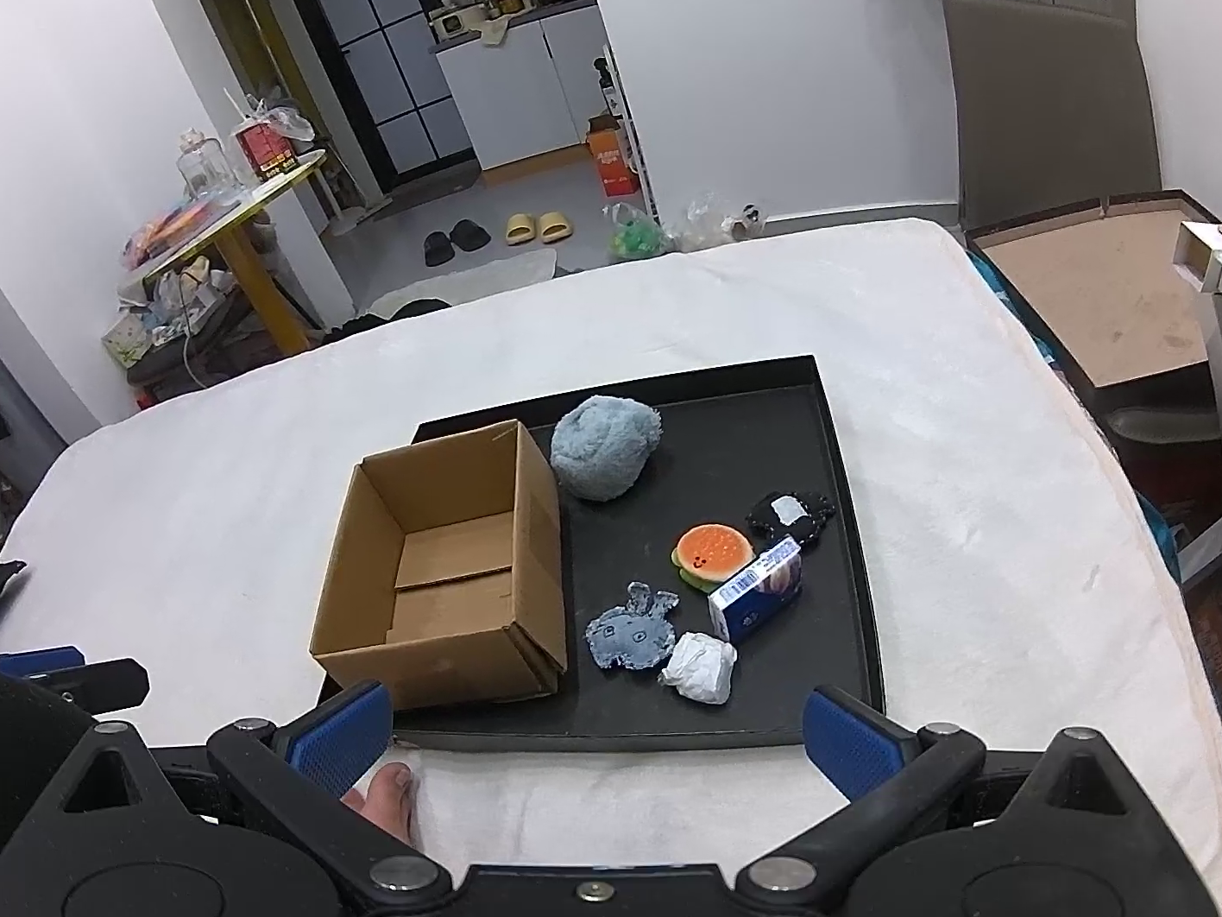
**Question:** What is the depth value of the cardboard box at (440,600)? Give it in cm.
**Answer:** 49.7

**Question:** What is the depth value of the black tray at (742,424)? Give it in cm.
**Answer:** 54.9

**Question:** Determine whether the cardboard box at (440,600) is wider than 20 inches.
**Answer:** no

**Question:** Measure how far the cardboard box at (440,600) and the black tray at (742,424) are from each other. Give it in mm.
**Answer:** 296

